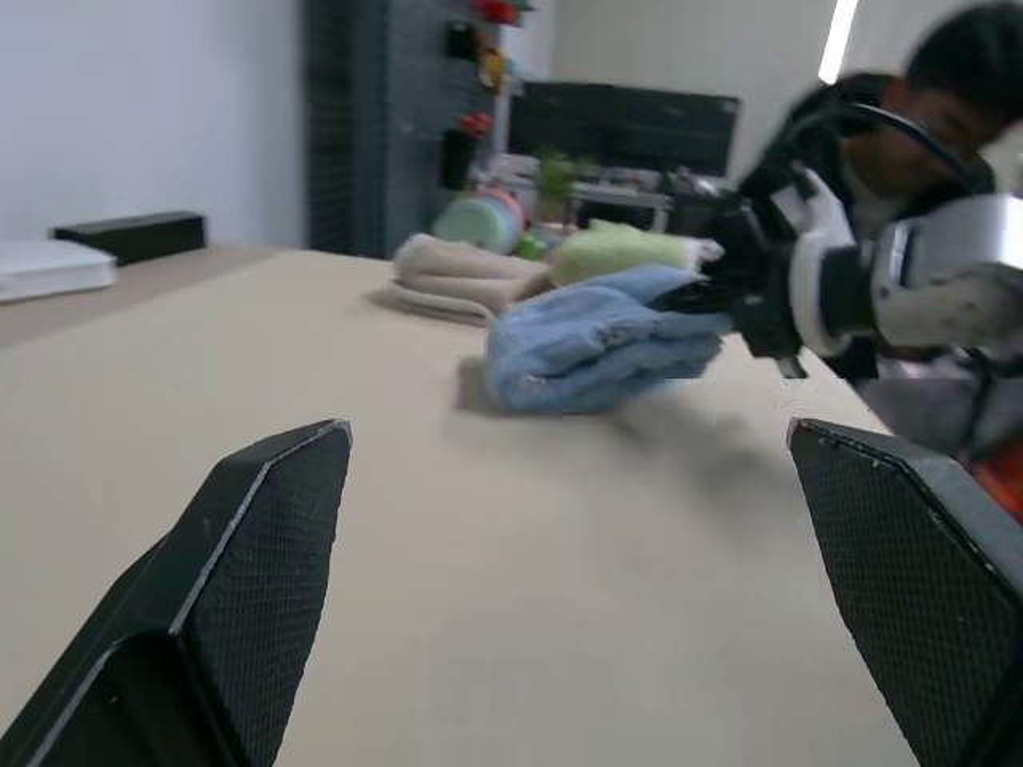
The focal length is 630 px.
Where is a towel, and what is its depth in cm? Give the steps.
Position in the image: (584, 347)
Endpoints: (486, 379), (691, 314)
Size in pixels = √((691 − 486)² + (379 − 314)²) = 215 px
Real size ≈ 12.6 cm
Distance = focal length × real size / size in pixels = 630 × 12.6 / 215 = 36.9 cm
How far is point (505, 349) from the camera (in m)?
0.393
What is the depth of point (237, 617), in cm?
6.4
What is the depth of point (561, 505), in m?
0.287
